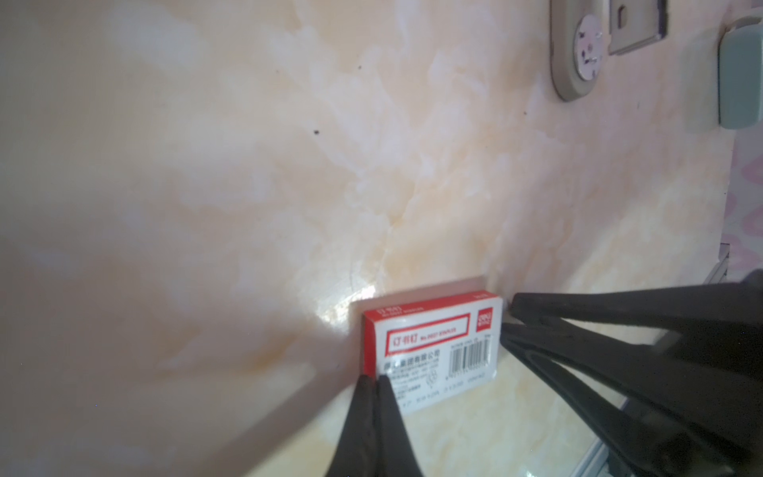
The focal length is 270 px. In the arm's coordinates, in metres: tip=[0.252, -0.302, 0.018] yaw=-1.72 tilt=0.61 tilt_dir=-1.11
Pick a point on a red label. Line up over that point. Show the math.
Red label: pixel (486, 313)
Where the gripper would land: (355, 375)
Error right in the image ~ 0.060 m
Error up in the image ~ 0.015 m
Image right, in the arm's axes = (cos(yaw), sin(yaw)) = (cos(-1.72), sin(-1.72)) = (-0.149, -0.989)
Image up, in the arm's axes = (-sin(yaw), cos(yaw)) = (0.989, -0.149)
Move = error right * image right + error up * image up = 0.060 * (-0.149, -0.989) + 0.015 * (0.989, -0.149) = (0.006, -0.062) m
Target = tip + move = (0.252, -0.302) + (0.006, -0.062) = (0.258, -0.364) m
Distance to move = sqrt(0.006**2 + (-0.062)**2) = 0.062 m
Lined up already (within 0.02 m)? 0.062 >= 0.02, so no
